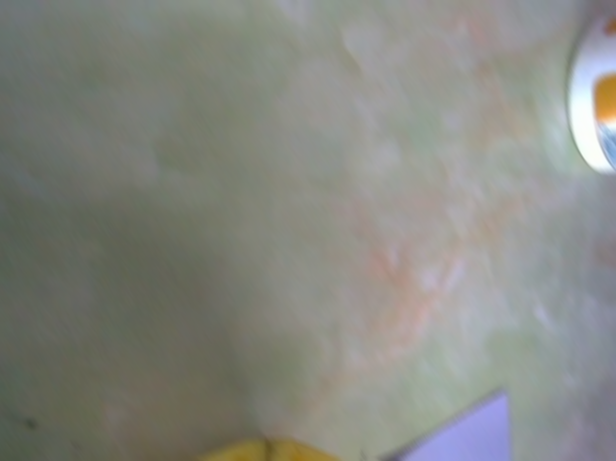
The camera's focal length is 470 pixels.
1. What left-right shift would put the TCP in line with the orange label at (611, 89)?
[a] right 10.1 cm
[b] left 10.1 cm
[a] right 10.1 cm
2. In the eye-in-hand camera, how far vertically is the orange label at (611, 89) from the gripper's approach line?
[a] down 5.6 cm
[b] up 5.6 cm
[b] up 5.6 cm
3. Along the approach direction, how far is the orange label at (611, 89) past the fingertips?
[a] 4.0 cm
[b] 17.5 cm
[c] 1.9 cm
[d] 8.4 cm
[d] 8.4 cm
